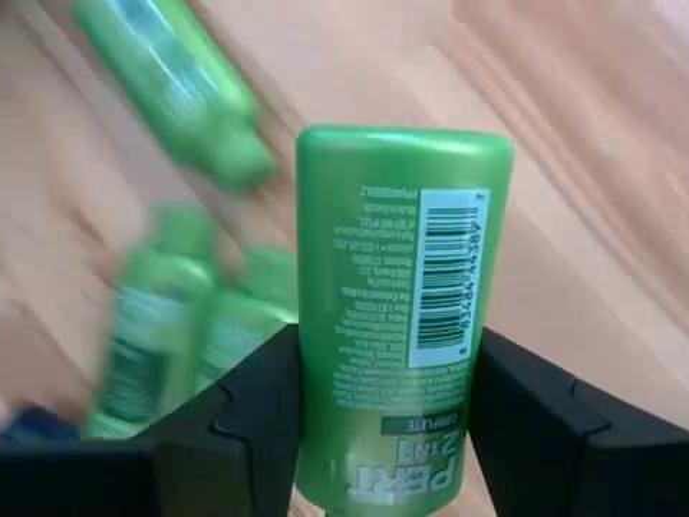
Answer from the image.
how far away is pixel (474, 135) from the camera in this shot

Approximately 3.0 inches.

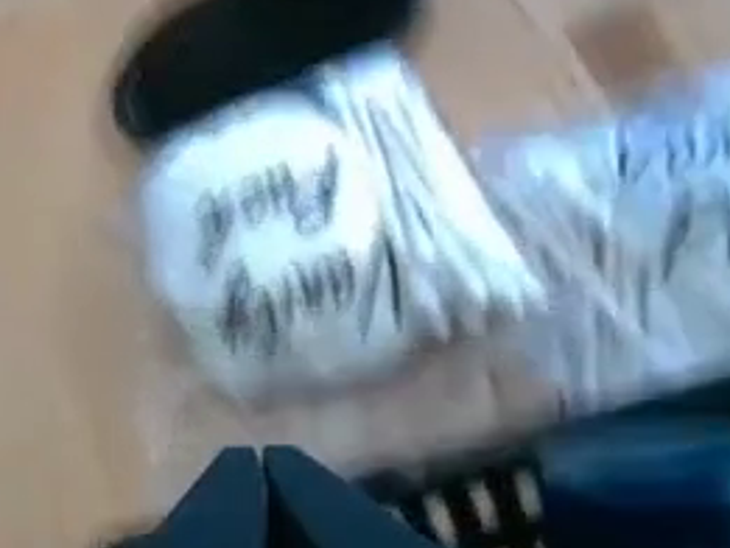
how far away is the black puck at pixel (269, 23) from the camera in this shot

Approximately 10.8 inches.

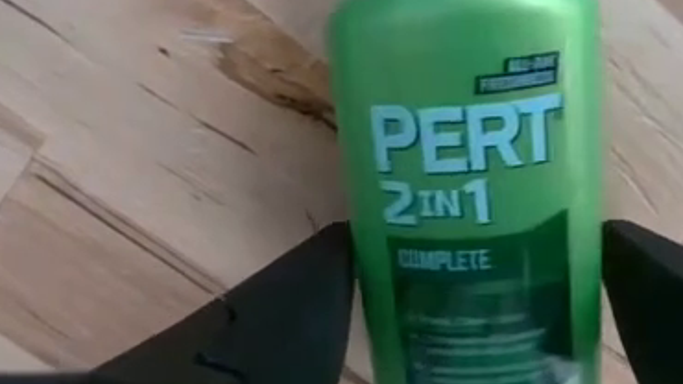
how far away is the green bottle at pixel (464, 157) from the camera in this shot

Approximately 3.0 inches.

